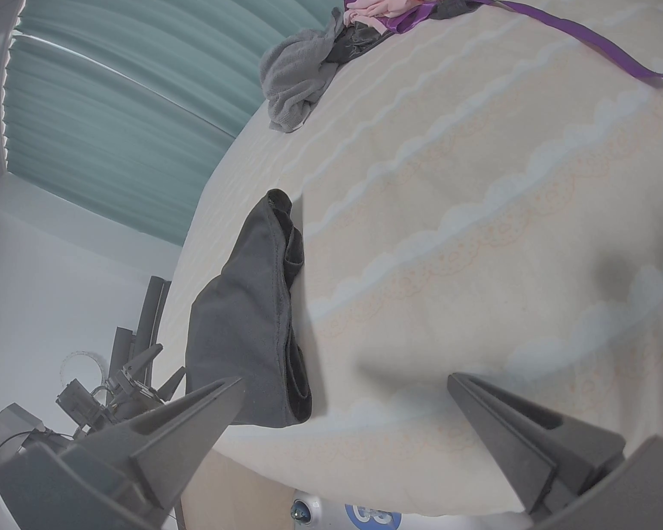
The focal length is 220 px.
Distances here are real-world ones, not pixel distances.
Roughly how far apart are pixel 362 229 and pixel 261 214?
0.382 feet

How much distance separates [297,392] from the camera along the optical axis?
0.132 meters

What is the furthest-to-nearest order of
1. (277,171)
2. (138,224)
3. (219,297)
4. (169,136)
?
(138,224), (169,136), (277,171), (219,297)

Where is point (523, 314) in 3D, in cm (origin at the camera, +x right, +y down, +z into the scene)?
(7.8, 2.0, 7.1)

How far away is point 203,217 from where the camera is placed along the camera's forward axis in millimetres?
802

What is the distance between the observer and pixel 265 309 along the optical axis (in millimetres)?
179

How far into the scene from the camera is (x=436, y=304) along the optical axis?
0.101 meters

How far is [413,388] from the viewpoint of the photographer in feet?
0.309

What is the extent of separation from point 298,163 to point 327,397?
0.271 metres

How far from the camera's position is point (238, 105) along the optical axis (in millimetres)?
1294

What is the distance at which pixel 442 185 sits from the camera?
0.120 meters

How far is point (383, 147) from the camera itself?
0.557 feet

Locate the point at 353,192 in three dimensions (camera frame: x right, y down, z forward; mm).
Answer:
(18, -59, 178)

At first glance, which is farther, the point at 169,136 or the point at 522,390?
the point at 169,136

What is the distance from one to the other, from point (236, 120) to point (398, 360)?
6.035ft

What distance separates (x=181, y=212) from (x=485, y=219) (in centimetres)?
258.4

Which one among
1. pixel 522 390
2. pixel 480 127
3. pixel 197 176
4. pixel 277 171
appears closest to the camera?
pixel 522 390

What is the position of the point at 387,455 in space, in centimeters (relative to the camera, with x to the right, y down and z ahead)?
(2.7, 9.7, 8.9)

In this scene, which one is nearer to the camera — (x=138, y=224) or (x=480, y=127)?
(x=480, y=127)

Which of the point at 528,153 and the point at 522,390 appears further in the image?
the point at 528,153

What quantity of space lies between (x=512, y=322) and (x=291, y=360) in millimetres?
131

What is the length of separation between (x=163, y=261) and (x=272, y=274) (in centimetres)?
276.1

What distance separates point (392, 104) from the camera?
184 mm
